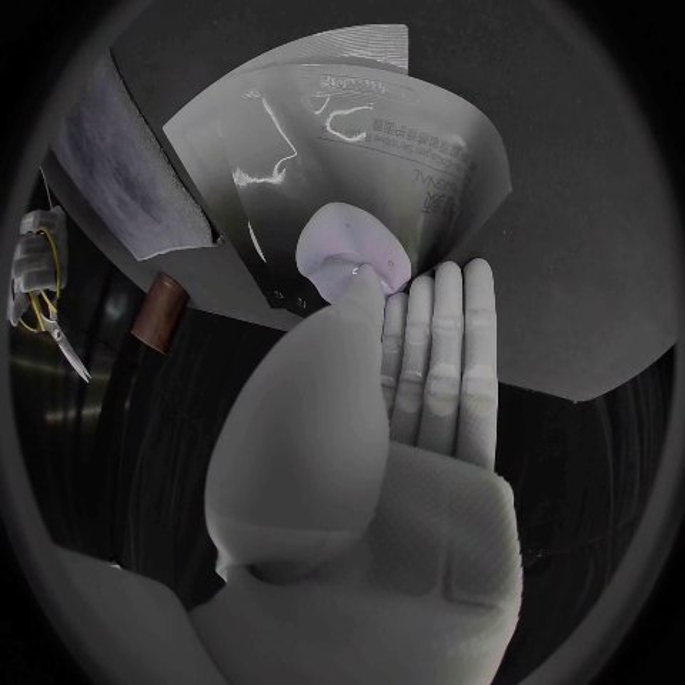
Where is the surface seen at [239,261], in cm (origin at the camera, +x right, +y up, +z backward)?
(-10.5, 6.5, -16.9)

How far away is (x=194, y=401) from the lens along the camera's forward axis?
704 millimetres

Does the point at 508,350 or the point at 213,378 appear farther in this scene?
the point at 213,378

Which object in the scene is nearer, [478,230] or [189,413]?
[478,230]

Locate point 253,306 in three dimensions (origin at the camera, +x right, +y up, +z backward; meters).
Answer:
(-0.129, 0.043, -0.253)

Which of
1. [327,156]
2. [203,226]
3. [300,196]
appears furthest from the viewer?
[203,226]

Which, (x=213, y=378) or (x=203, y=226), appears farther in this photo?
(x=213, y=378)

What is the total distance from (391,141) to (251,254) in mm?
127

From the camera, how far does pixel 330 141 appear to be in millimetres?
64

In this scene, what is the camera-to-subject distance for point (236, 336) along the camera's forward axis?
0.774 metres

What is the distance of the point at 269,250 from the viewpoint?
0.438 ft

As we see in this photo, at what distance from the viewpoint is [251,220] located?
0.112m

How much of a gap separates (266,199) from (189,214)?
9.5 centimetres

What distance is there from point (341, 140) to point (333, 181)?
18mm

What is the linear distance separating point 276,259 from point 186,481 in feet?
3.081

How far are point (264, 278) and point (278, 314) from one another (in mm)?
86

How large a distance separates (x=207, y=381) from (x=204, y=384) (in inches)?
0.77

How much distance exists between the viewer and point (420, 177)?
0.220 feet

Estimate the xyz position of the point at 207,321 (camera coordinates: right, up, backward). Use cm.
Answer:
(-70.5, 9.1, -84.5)

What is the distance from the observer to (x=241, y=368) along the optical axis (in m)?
0.712

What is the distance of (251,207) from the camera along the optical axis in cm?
10.3

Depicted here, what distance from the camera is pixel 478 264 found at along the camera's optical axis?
9.4 cm

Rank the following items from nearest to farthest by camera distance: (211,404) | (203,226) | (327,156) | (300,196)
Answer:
1. (327,156)
2. (300,196)
3. (203,226)
4. (211,404)
